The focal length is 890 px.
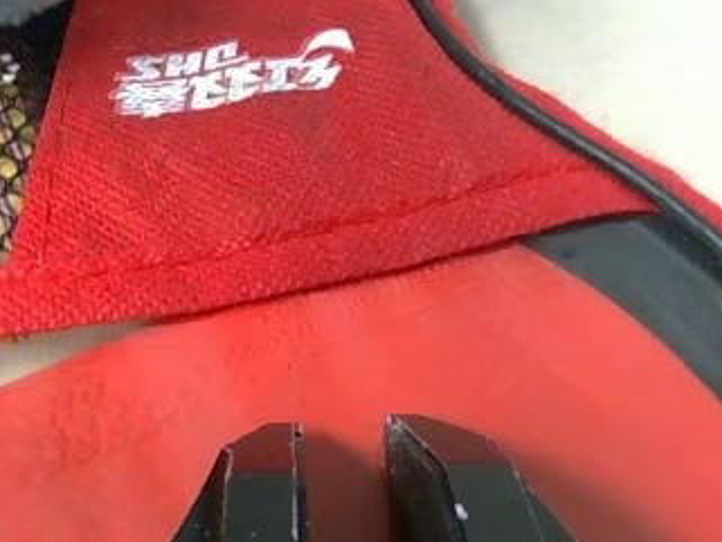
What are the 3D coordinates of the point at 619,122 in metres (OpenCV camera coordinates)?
(0.041, -0.023, 0.150)

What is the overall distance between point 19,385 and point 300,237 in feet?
0.138

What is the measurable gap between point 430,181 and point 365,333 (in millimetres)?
26

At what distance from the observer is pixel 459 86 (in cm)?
13.8

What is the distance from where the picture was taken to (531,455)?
10.6cm

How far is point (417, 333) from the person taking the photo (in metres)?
0.116

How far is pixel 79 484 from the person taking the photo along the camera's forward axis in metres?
0.100

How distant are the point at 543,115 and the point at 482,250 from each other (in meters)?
0.024

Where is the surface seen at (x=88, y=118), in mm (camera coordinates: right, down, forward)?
(-40, -23, 128)

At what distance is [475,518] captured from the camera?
7.5cm

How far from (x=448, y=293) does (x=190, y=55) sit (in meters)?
0.055

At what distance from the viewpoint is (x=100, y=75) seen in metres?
0.134

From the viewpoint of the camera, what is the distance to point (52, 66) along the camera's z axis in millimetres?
135

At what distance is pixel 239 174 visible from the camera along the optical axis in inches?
4.93

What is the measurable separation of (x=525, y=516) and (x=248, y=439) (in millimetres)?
31

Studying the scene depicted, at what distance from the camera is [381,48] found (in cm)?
14.1

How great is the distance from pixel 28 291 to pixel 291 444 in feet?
0.148

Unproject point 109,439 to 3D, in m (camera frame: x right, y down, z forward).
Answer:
(-0.030, 0.020, 0.103)
